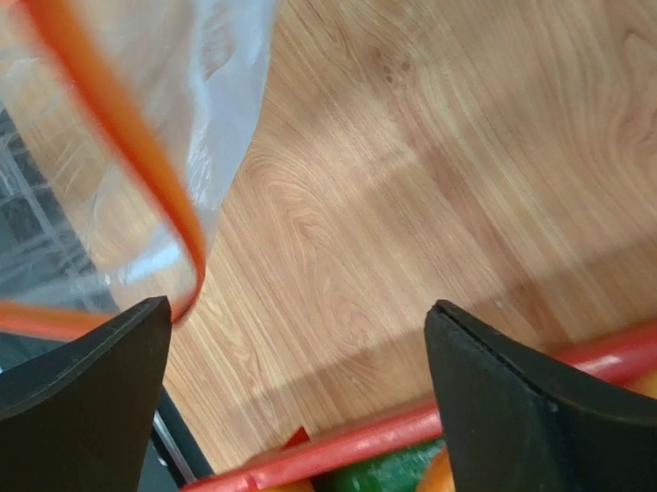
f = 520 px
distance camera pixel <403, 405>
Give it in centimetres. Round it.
About 33 centimetres.

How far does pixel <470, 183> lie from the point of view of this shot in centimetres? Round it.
About 30 centimetres.

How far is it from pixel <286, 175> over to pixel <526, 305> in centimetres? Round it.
About 16 centimetres.

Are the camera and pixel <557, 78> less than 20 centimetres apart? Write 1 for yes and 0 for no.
0

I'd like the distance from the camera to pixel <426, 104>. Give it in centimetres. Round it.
About 30 centimetres.

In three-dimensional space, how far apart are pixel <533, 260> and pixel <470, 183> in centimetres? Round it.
About 5 centimetres.

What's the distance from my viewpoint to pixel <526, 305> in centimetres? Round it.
About 30 centimetres.

